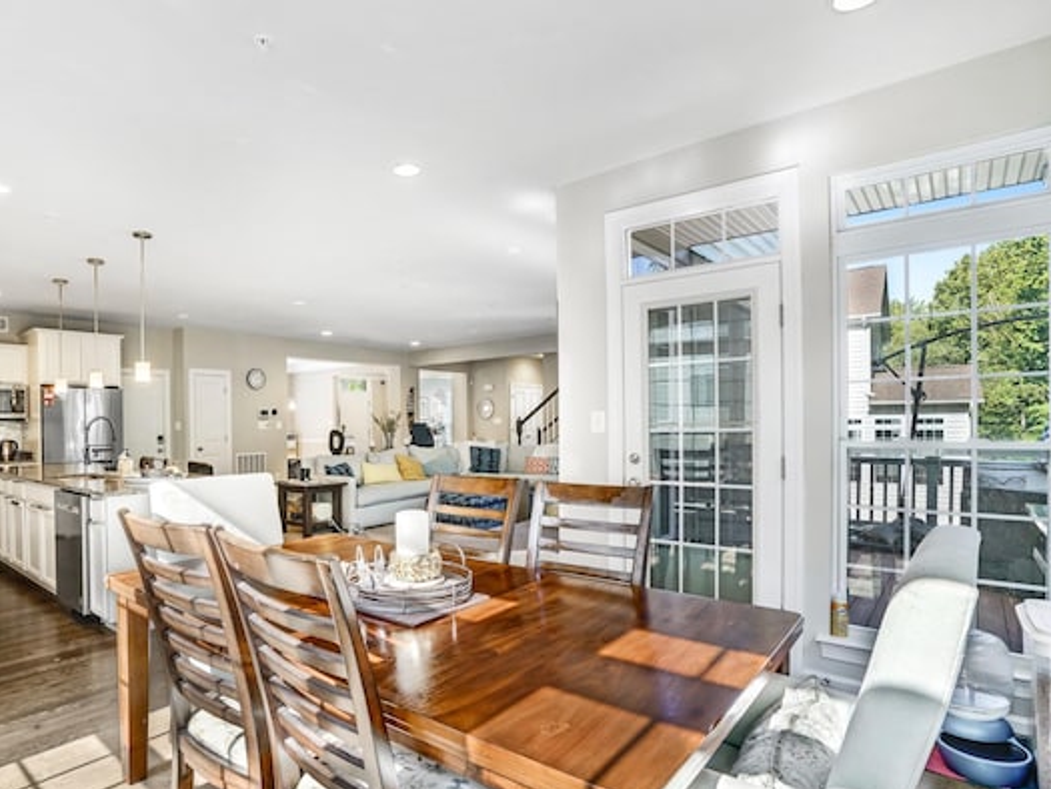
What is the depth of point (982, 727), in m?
2.299
